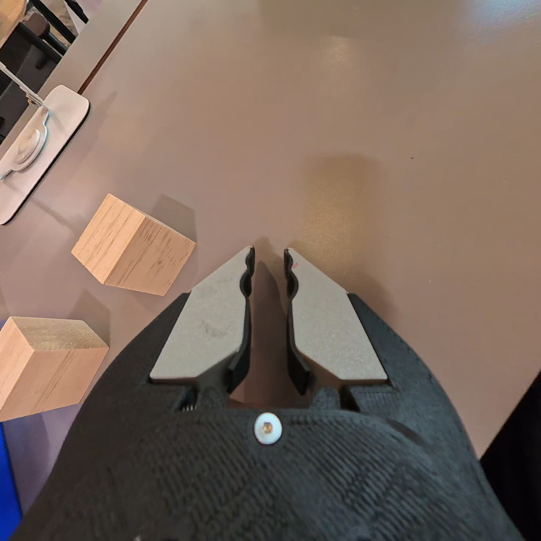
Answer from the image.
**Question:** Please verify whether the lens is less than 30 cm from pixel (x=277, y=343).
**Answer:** yes

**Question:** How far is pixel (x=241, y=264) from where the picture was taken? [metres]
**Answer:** The camera is 0.113 m from pixel (x=241, y=264).

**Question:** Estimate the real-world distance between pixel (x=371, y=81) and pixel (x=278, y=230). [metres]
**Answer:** ~0.131 m

